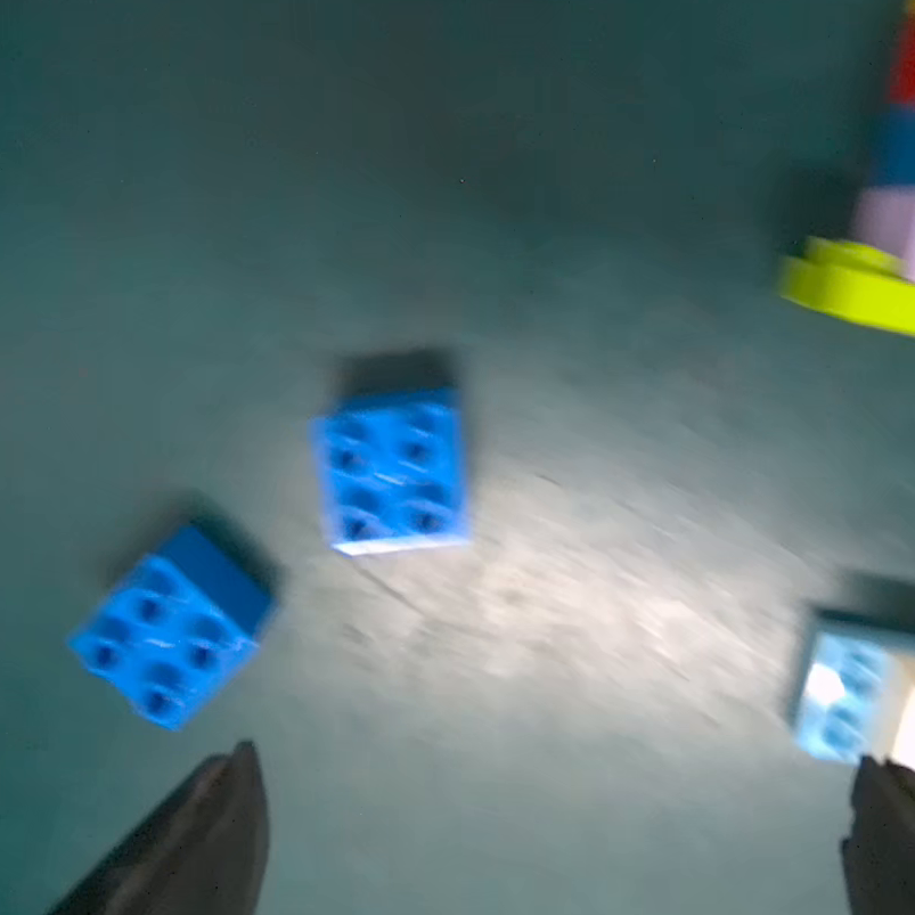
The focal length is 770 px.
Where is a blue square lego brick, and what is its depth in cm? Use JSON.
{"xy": [392, 440], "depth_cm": 17.9}
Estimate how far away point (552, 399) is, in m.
0.195
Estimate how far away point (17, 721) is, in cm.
20.7
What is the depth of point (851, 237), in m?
0.191
